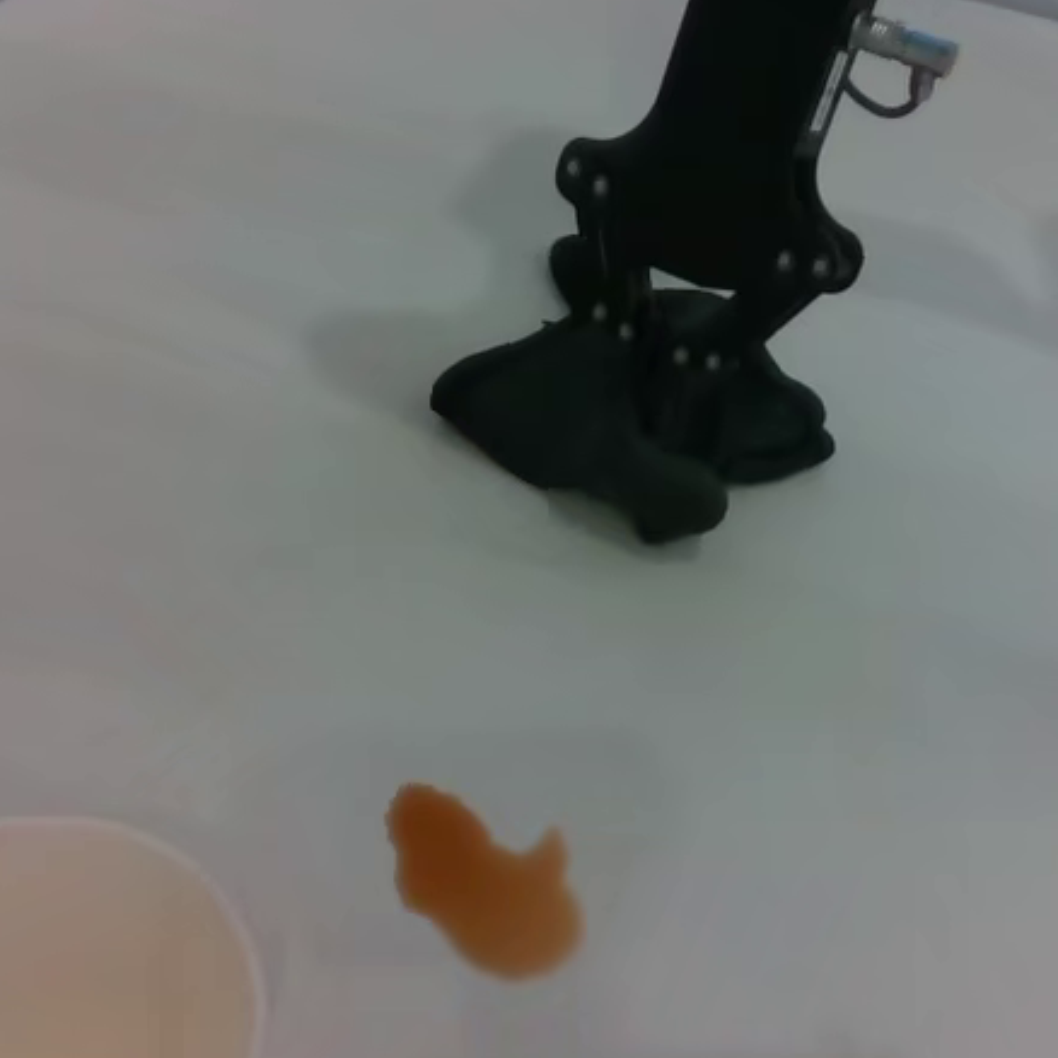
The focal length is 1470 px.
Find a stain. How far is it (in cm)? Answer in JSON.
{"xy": [503, 907], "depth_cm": 34.1}
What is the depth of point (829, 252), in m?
0.396
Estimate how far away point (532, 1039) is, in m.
0.318
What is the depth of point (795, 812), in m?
0.374
